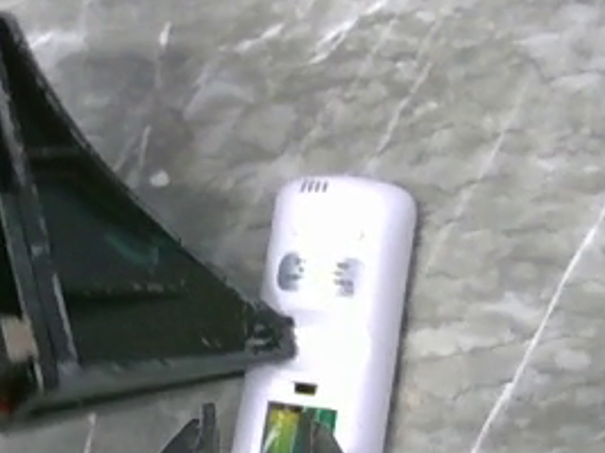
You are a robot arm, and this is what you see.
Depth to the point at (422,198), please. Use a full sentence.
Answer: The camera sees the point at (422,198) at a depth of 29.2cm.
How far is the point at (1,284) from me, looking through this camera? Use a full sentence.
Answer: The distance between the lens and the point at (1,284) is 21.2cm.
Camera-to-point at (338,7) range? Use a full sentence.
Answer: The point at (338,7) is at a depth of 32.1cm.
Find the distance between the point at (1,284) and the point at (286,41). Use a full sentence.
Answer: From the point at (1,284) to the point at (286,41) it is 15.0cm.
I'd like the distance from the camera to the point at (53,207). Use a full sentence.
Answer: The point at (53,207) appears at a camera distance of 23.5cm.
